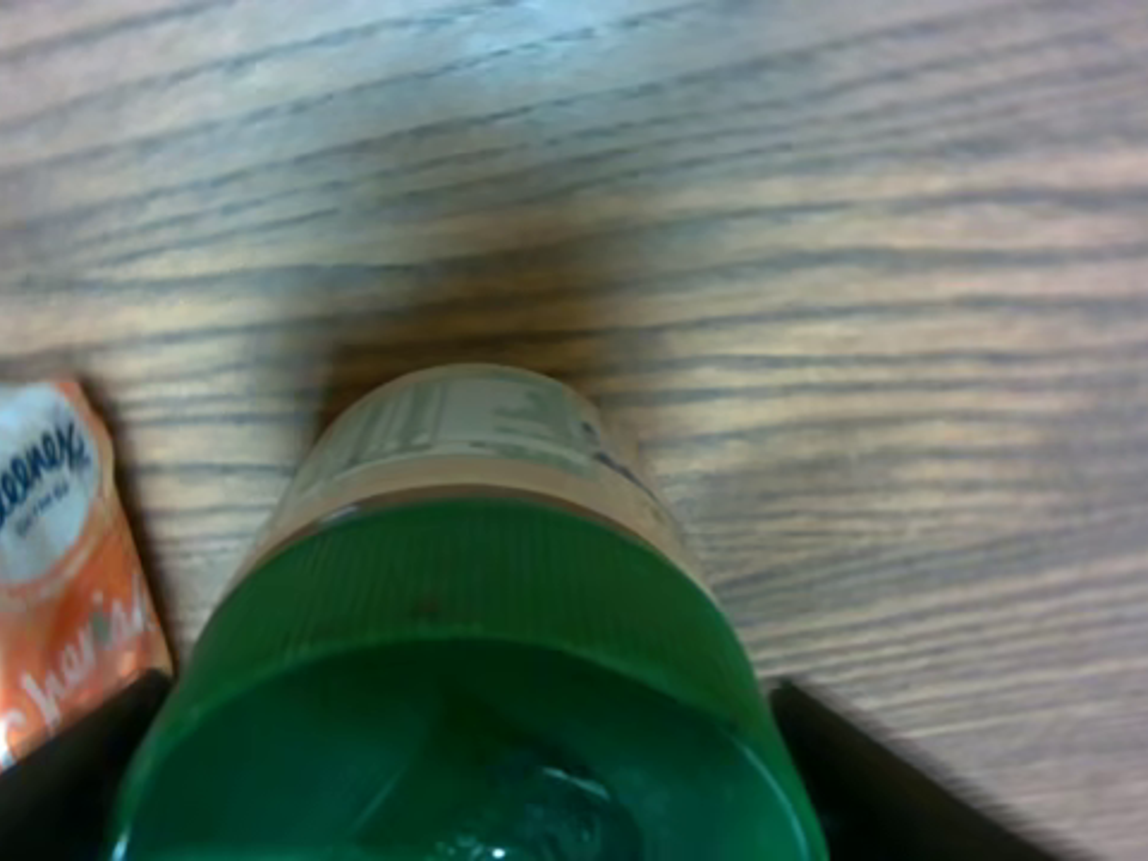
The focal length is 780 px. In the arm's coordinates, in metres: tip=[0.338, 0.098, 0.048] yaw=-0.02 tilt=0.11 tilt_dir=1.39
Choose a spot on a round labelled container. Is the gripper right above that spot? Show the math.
Round labelled container: pixel (467, 694)
Spot straight below the gripper: (475, 517)
Error right in the picture ≈ -0.002 m
Error up in the picture ≈ 0.026 m (as if seen from straight overhead; perspective puts the point's pixel below the landing spot)
Picture right, in the arm's axes = (cos(yaw), sin(yaw)) = (cos(-0.02), sin(-0.02)) = (1.000, -0.020)
Picture up, in the arm's axes = (-sin(yaw), cos(yaw)) = (0.020, 1.000)
Move = error right · picture right + error up · picture up = -0.002 · (1.000, -0.020) + 0.026 · (0.020, 1.000) = (-0.001, 0.026) m
Goal = tip + move = (0.338, 0.098) + (-0.001, 0.026) = (0.337, 0.124) m
Length of the move = √((-0.001)² + 0.026²) = 0.026 m
Lined up (within 0.02 m)? 0.026 ≥ 0.02, so no
